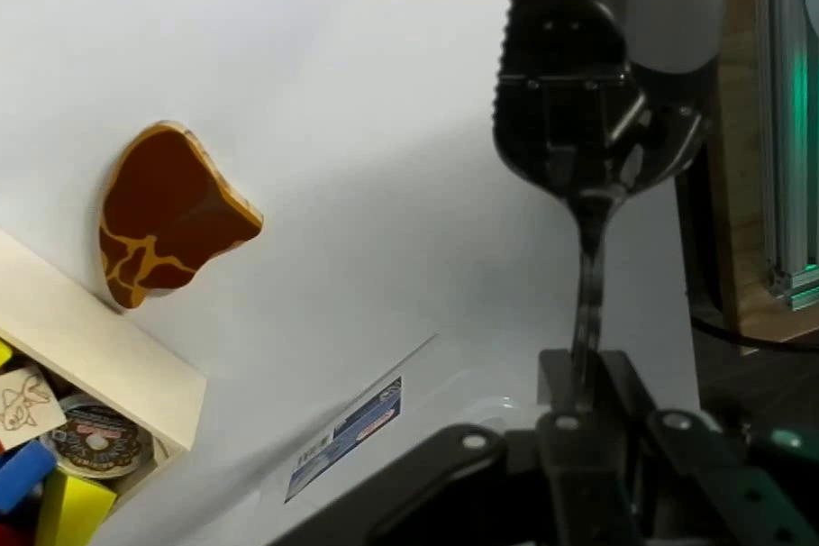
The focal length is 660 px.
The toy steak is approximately 7 centimetres in width.
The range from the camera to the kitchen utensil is 15 centimetres.
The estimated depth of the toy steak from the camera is 31 centimetres.
